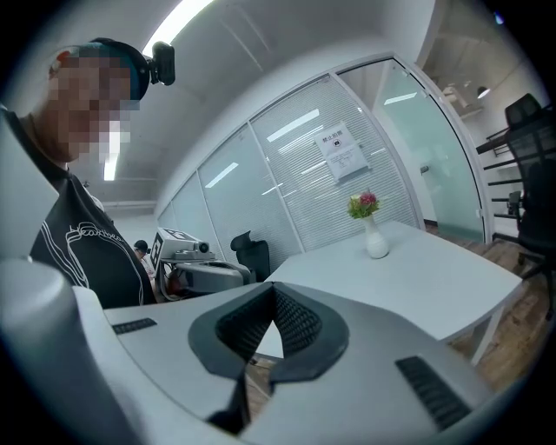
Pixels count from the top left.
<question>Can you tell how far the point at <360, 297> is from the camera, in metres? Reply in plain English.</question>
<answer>Depth: 0.35 m.</answer>
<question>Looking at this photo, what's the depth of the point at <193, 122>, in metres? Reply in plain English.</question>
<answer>About 1.93 m.</answer>
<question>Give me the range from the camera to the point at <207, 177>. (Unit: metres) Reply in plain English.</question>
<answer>Somewhere near 1.79 m.</answer>
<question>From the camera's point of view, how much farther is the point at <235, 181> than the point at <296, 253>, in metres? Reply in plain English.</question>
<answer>0.24 m more distance.</answer>
